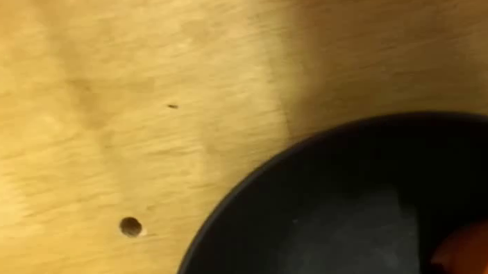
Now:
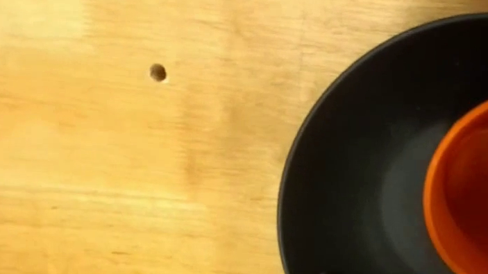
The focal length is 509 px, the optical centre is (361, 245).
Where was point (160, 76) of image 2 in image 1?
[135, 230]
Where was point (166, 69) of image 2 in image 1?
[139, 219]
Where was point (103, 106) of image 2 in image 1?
out of view
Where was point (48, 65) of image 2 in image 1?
out of view
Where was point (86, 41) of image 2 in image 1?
[30, 222]
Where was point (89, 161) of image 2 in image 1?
out of view
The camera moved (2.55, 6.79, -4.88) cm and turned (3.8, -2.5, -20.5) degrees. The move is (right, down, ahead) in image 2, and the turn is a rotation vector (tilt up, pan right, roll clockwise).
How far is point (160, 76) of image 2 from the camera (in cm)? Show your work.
In image 1: (135, 230)
Lens distortion: small
Without the rotation = (135, 230) rotated by (-3.8, 2.5, 20.5) degrees = (175, 190)
Parallax in y = 190 - 76 = 114 px
Pixels from centre = 190 - 245 = -55 px
Depth = (focal length * move down - pixels from centre * move ahead) / parallax = (509 * 6.79 - (-55) * (-4.88)) / 114 = (3456.11 - 268.4) / 114 = 3187.71 / 114 = 28.0 cm
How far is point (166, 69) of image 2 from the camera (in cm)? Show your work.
In image 1: (139, 219)
Lens distortion: small
Without the rotation = (139, 219) rotated by (-3.8, 2.5, 20.5) degrees = (182, 182)
Parallax in y = 182 - 69 = 113 px
Pixels from centre = 182 - 245 = -63 px
Depth = (focal length * move down - pixels from centre * move ahead) / parallax = (509 * 6.79 - (-63) * (-4.88)) / 113 = (3456.11 - 307.44) / 113 = 3148.67 / 113 = 27.9 cm
